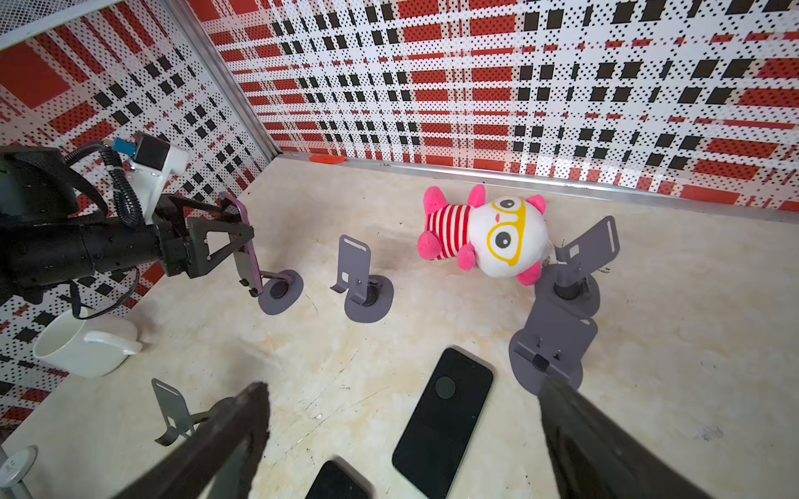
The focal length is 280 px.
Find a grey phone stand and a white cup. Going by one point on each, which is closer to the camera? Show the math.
Grey phone stand: at (281, 295), depth ≈ 50.3 cm
White cup: at (86, 345), depth ≈ 44.4 cm
Compare the depths: 44.4 < 50.3
Closer: white cup
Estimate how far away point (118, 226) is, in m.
0.308
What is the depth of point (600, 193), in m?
0.504
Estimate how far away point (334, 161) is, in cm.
77.1
